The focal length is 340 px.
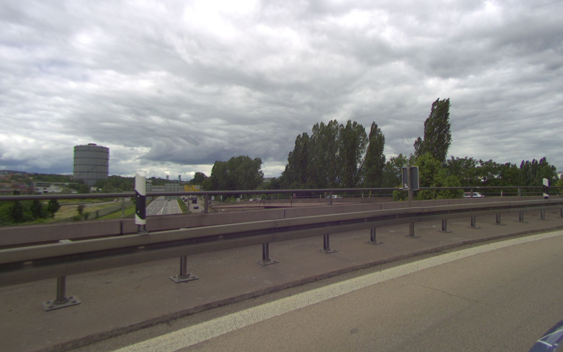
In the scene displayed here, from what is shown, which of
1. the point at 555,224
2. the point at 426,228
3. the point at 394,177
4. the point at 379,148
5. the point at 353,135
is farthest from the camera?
the point at 353,135

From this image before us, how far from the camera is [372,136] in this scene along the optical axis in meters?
70.5

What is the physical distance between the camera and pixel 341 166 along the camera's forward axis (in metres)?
77.5

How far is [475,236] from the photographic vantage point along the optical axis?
7.53 metres

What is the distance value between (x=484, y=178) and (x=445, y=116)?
12376mm

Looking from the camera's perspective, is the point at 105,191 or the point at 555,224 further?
the point at 555,224

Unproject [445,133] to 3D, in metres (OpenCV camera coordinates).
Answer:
(25.68, -6.39, 52.88)

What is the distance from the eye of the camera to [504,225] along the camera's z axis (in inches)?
359

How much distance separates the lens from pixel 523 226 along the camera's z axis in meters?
9.08

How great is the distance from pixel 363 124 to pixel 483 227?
7188 centimetres

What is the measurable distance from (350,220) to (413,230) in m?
2.44

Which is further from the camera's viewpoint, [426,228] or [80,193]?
[426,228]

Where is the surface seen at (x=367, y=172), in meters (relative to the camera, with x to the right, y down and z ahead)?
(16.26, -0.71, 63.21)

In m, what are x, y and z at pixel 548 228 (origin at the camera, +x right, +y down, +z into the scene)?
(7.32, 1.39, 9.31)

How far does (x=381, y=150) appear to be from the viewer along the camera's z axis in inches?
2526

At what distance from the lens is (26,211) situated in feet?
257

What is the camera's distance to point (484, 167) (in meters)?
48.4

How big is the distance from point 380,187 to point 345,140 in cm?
6959

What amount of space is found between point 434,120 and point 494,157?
1027 cm

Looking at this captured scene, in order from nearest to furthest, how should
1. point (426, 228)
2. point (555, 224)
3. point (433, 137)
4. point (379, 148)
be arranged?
point (426, 228) → point (555, 224) → point (433, 137) → point (379, 148)

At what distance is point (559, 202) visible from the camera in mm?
10718

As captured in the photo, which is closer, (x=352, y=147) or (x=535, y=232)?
(x=535, y=232)

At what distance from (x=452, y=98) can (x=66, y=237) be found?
2828 inches
